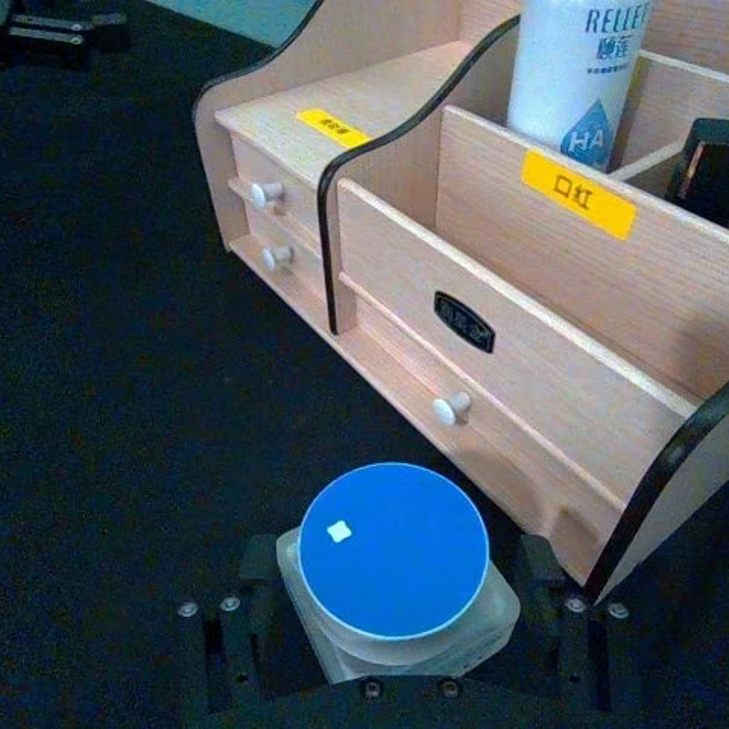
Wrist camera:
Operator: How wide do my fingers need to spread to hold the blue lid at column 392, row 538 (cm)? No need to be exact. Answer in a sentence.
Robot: From the image, the width of the blue lid at column 392, row 538 is estimated at 5 cm.
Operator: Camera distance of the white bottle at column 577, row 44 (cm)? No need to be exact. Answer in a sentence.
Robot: From where the picture was taken, the white bottle at column 577, row 44 is about 20 cm away.
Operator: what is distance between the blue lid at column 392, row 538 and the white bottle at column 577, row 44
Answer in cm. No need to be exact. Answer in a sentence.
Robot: The blue lid at column 392, row 538 and the white bottle at column 577, row 44 sit about 18 cm from each other.
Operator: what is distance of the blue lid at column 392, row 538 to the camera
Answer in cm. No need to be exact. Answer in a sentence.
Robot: The estimated depth of the blue lid at column 392, row 538 from the camera is 16 cm.
